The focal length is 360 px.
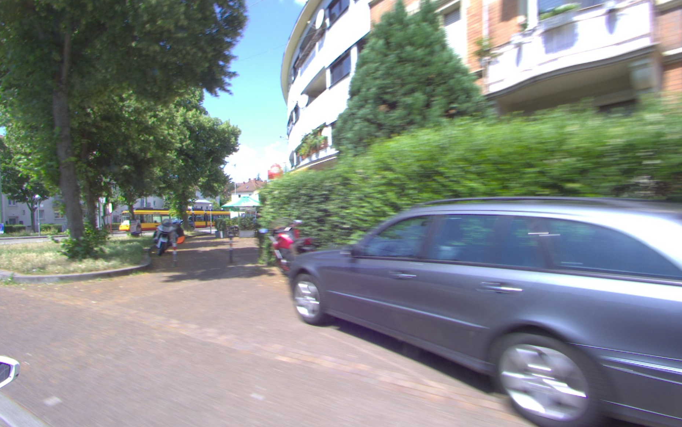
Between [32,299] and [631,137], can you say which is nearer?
[631,137]

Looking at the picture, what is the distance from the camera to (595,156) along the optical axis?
12.6 feet

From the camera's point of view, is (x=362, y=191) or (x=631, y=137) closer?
(x=631, y=137)

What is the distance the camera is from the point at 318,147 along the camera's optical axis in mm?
18456

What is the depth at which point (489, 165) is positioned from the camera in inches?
184

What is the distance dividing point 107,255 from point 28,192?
149ft

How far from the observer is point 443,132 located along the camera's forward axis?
17.5 ft

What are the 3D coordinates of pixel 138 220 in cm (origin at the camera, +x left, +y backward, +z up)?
(1278, -2258, -44)

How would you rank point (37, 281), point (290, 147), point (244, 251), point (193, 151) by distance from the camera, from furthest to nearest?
point (193, 151) > point (290, 147) > point (244, 251) > point (37, 281)

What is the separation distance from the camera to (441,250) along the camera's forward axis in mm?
3208

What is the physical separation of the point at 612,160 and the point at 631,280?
87.9 inches

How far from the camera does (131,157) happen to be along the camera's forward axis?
602 inches

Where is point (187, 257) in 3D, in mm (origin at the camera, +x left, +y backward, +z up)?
(5343, -12463, -1470)

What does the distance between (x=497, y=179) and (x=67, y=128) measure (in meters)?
10.1

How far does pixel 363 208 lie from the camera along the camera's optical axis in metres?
6.27

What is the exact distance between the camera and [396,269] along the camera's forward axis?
3.34 metres

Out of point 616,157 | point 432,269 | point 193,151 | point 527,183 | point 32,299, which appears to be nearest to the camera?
point 432,269

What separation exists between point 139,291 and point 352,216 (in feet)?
13.6

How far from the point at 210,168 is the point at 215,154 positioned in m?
2.92

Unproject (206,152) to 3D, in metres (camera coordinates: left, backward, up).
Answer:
(12.20, -32.61, 5.30)

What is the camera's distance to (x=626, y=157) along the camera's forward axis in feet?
11.8

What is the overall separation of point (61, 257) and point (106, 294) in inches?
178

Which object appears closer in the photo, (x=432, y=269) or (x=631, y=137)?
(x=432, y=269)
